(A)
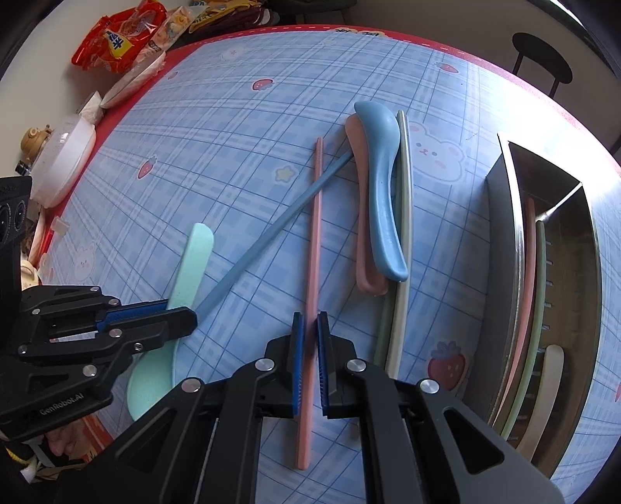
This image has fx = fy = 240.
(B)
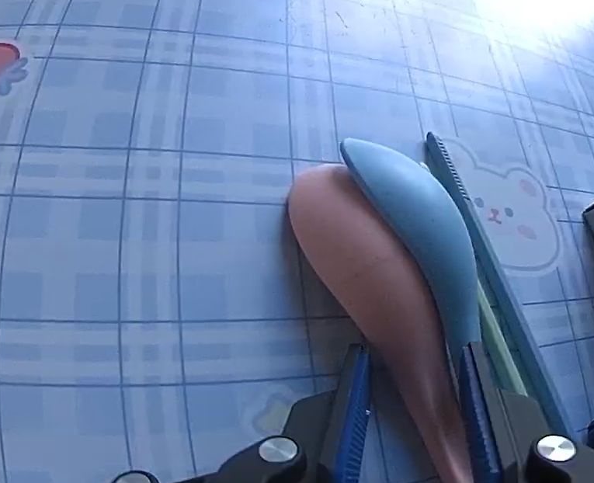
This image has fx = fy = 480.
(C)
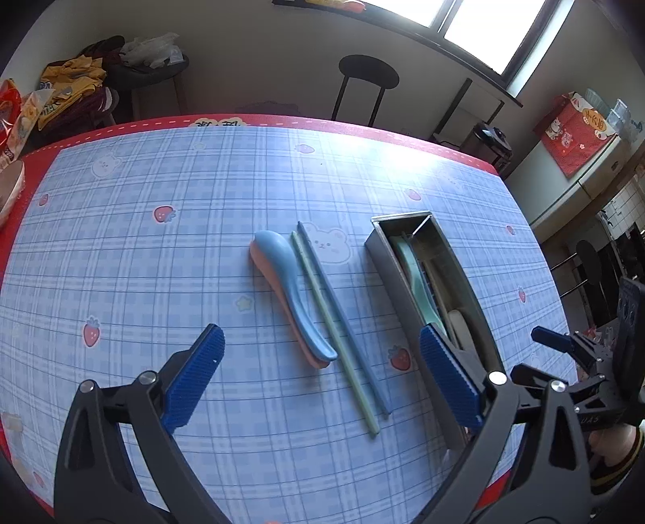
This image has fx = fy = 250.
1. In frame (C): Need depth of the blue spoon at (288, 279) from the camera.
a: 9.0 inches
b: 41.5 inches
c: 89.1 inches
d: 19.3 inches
a
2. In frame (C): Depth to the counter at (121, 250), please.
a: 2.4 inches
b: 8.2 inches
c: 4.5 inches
b
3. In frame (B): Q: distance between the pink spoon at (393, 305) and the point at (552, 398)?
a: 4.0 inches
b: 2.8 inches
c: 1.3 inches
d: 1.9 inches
b
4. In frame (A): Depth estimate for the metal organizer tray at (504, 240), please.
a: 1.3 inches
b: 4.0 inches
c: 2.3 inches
b
